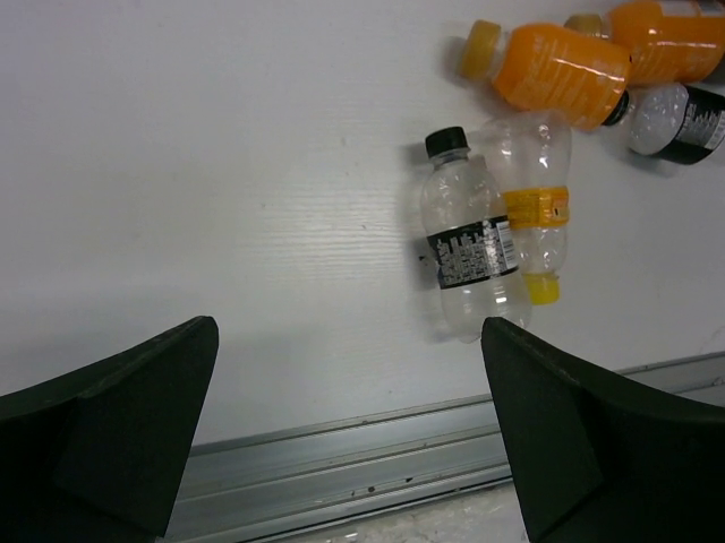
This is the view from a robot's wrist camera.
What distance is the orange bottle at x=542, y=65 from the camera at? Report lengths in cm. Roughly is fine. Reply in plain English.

From the viewpoint of this photo, the orange bottle at x=542, y=65 is 31 centimetres away.

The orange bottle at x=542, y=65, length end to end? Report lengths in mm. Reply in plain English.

Taking its longest dimension, the orange bottle at x=542, y=65 measures about 117 millimetres.

